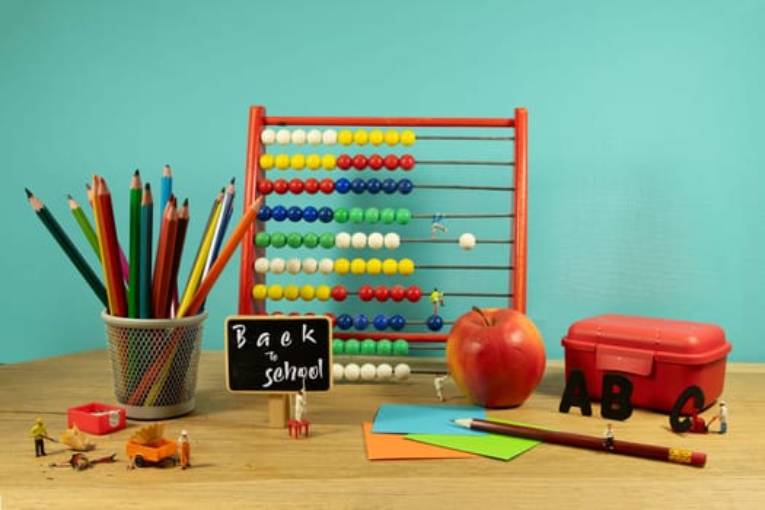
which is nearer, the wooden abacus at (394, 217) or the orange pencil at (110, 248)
The orange pencil.
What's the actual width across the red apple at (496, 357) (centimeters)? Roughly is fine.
8 centimeters.
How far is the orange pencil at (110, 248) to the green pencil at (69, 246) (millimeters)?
34 millimeters.
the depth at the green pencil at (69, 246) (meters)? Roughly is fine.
0.93 meters.
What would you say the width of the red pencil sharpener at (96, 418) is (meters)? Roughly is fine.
0.02 meters.
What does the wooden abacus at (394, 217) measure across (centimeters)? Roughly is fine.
27 centimeters.
